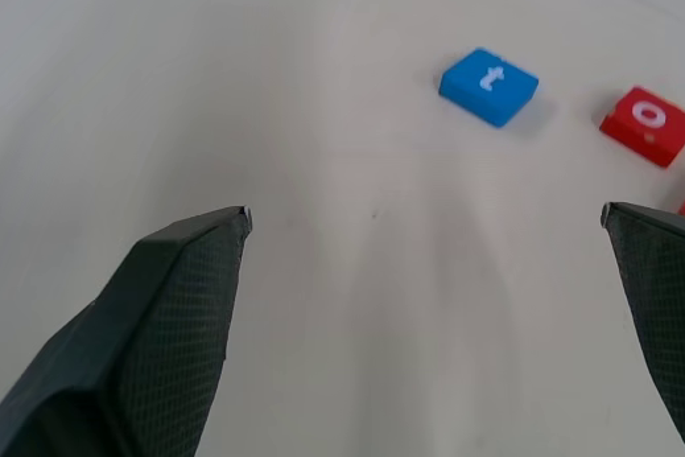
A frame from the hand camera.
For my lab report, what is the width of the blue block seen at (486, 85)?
3.2 cm
